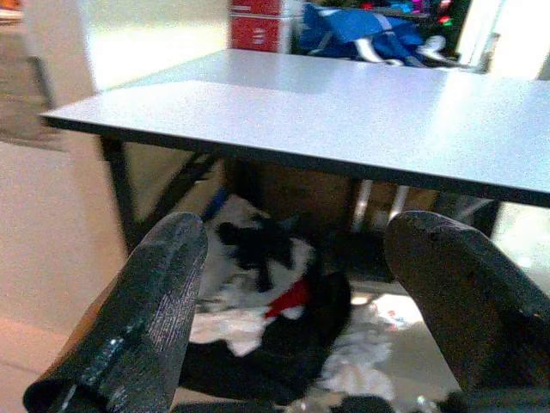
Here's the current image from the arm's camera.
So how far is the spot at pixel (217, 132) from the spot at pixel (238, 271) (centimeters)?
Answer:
49.6 centimetres
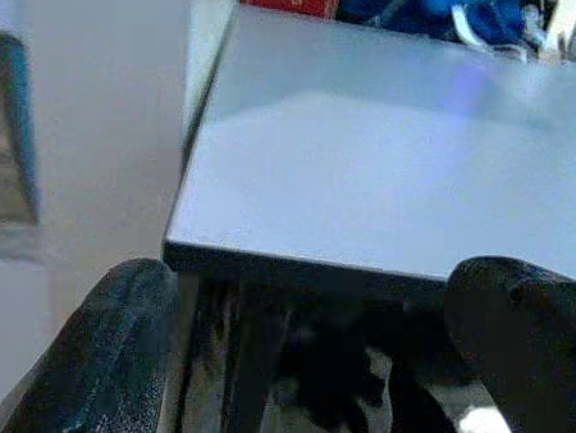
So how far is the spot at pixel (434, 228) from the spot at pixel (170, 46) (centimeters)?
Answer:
18.3 centimetres
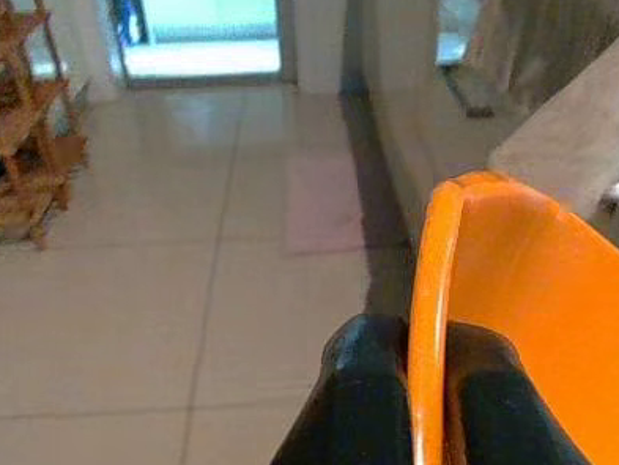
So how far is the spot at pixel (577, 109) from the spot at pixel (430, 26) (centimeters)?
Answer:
65.9 centimetres
